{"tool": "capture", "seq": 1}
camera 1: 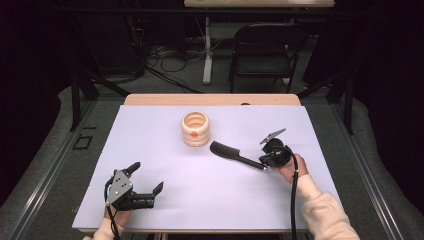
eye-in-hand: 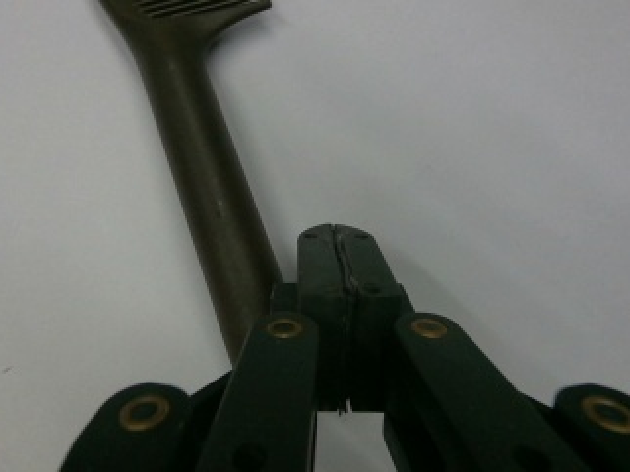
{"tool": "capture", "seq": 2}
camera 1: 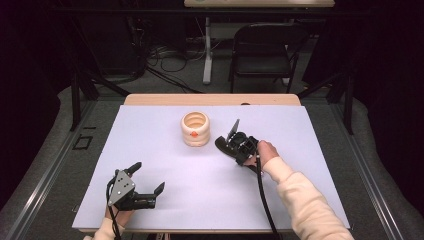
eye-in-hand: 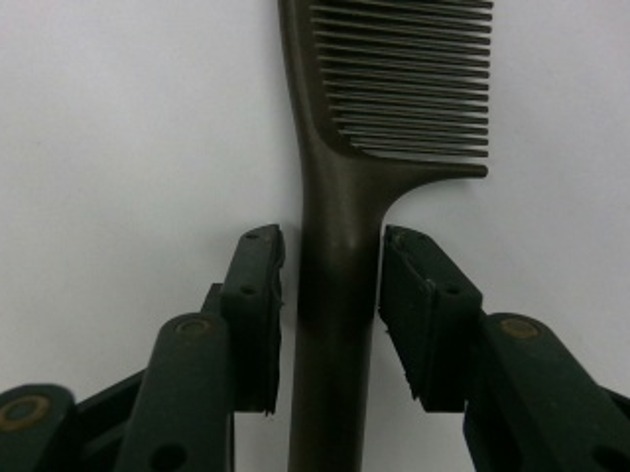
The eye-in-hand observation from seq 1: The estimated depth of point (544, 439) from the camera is 4.9 cm.
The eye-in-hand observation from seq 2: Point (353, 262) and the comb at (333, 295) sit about 0.8 cm from each other.
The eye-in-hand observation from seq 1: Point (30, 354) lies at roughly 11.2 cm from the camera.
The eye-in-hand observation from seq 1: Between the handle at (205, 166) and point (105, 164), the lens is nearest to the handle at (205, 166).
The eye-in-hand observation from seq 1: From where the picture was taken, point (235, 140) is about 12.8 cm away.
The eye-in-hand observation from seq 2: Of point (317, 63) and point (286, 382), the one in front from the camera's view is point (317, 63).
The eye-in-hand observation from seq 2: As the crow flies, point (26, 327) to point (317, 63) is 9.5 cm.
